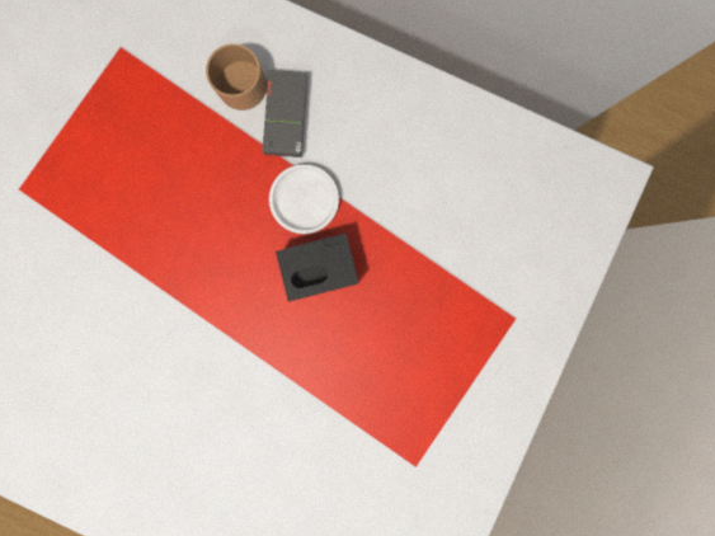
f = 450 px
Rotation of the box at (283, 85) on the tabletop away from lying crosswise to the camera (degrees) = 86 deg
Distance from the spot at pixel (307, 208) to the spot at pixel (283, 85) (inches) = 6.4 inches
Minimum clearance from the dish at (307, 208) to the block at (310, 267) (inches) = 0.6 inches
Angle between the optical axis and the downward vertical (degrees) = 0 deg
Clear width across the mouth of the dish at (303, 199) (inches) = 3.3 inches
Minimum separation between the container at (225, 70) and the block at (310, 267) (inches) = 7.8 inches
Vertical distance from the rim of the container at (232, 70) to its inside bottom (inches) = 1.7 inches
